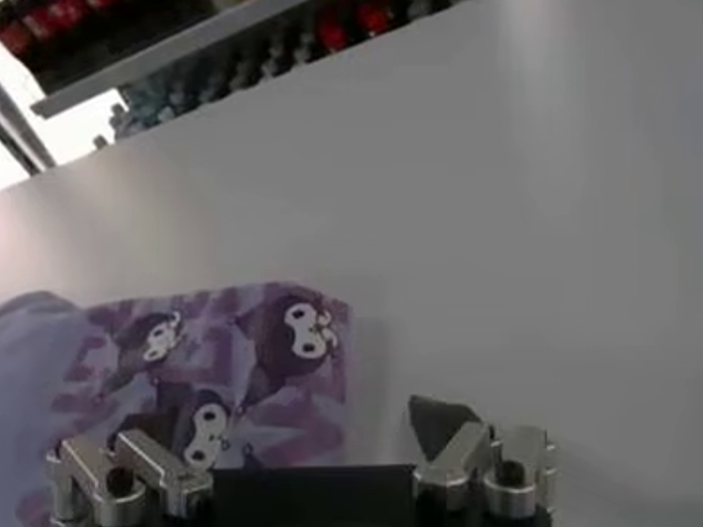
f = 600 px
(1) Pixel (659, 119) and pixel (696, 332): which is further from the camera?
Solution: pixel (659, 119)
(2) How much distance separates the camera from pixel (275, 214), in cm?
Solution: Looks like 37.2 centimetres.
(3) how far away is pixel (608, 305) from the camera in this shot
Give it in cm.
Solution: 23.8 centimetres from the camera.
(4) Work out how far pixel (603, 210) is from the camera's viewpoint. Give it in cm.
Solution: The depth is 27.2 centimetres.
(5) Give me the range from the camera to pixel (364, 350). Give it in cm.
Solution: Depth: 26.9 centimetres.
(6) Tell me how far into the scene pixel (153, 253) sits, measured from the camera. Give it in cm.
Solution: 40.1 centimetres, roughly.
